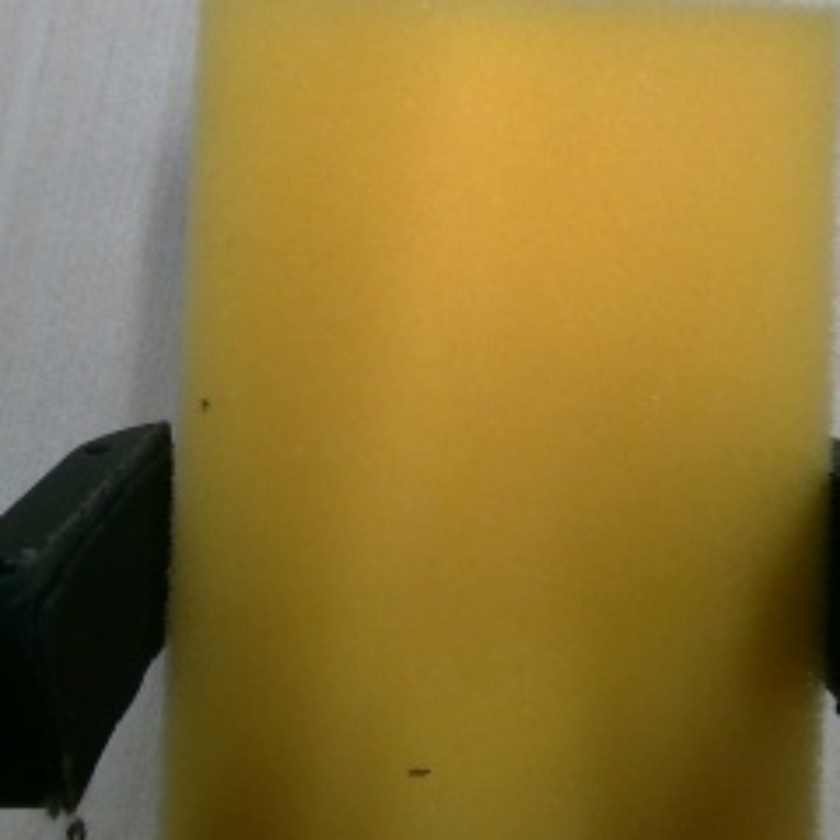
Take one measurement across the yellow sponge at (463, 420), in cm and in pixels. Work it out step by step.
Real span ≈ 6.5 cm
Opposite edges: (184, 414), (824, 430)
Apparent span = √((824 − 184)² + (430 − 414)²) = 640 px
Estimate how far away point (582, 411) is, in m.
0.070
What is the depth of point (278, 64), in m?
0.070
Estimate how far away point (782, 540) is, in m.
0.075
